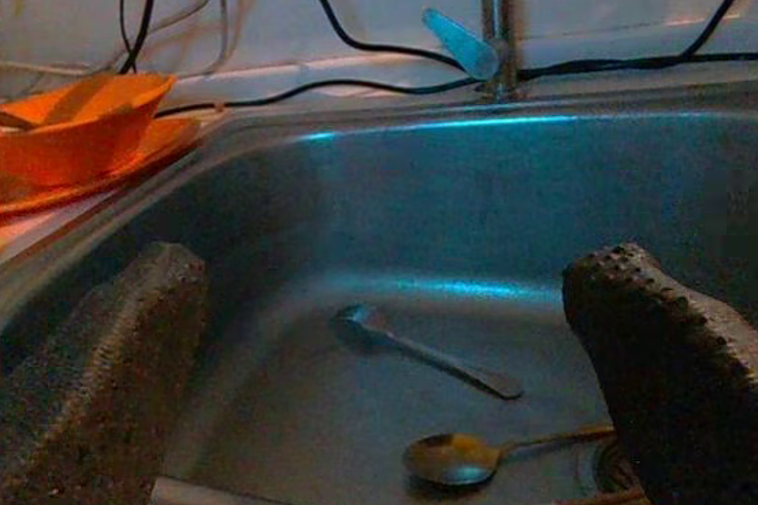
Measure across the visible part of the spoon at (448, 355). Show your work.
Real size ≈ 17.7 cm
Edge pixels: (337, 314), (520, 383)
Size in the image = √((520 − 337)² + (383 − 314)²) = 196 px
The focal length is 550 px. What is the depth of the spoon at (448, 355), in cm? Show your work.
Distance = focal length × real size ÷ size in the image = 550 × 17.7 ÷ 196 = 49.7 cm
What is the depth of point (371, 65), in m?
0.552
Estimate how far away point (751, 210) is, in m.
0.376
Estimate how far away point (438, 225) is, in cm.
49.9
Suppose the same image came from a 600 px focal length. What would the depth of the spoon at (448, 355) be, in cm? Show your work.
Distance = focal length × real size ÷ size in the image = 600 × 17.7 ÷ 196 = 54.2 cm
